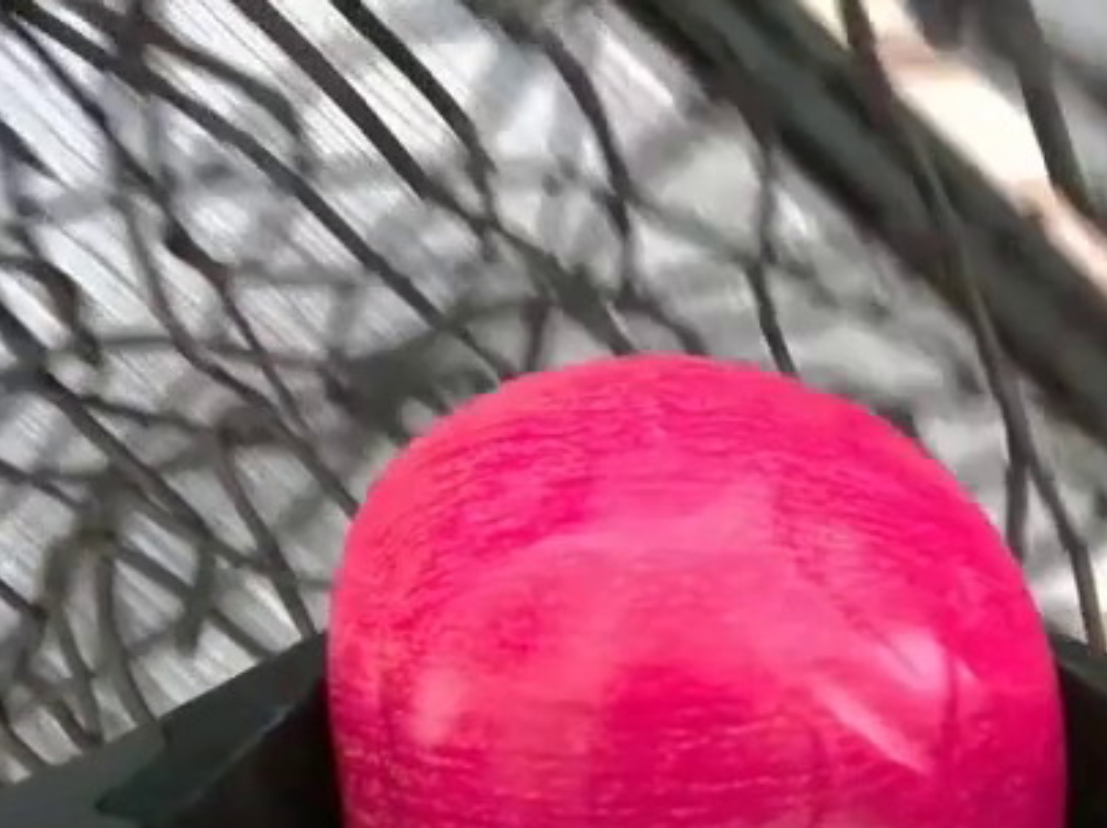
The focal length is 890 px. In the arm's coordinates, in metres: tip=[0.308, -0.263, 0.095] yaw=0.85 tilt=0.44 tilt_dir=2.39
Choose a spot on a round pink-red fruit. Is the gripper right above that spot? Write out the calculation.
Round pink-red fruit: at (698, 681)
Where the gripper would land: (676, 645)
Offset right in the image ≈ -0.003 m
Offset up in the image ≈ 0.000 m
Image right, in the arm's axes = (cos(yaw), sin(yaw)) = (cos(0.85), sin(0.85)) = (0.660, 0.751)
Image up, in the arm's axes = (-sin(yaw), cos(yaw)) = (-0.751, 0.660)
Move = offset right * image right + offset up * image up = -0.003 * (0.660, 0.751) + 0.000 * (-0.751, 0.660) = (-0.002, -0.002) m
Target = tip + move = (0.308, -0.263) + (-0.002, -0.002) = (0.306, -0.265) m
Distance to move = sqrt((-0.002)^2 + (-0.002)^2) = 0.003 m
Lined up (within 0.02 m)? 0.003 < 0.02, so yes
